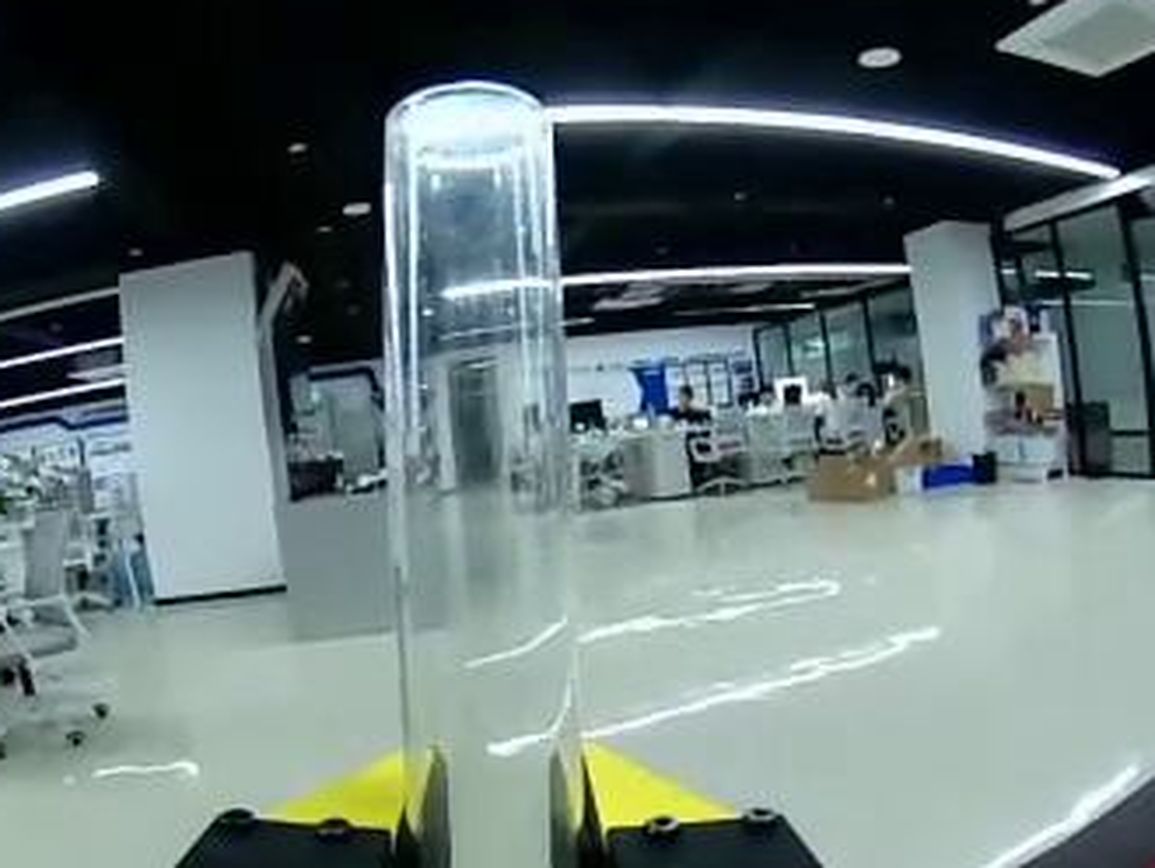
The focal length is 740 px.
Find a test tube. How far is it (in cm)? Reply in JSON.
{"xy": [477, 334], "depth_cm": 8.2}
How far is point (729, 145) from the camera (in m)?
4.272
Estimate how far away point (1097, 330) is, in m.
4.419
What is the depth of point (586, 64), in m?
3.351
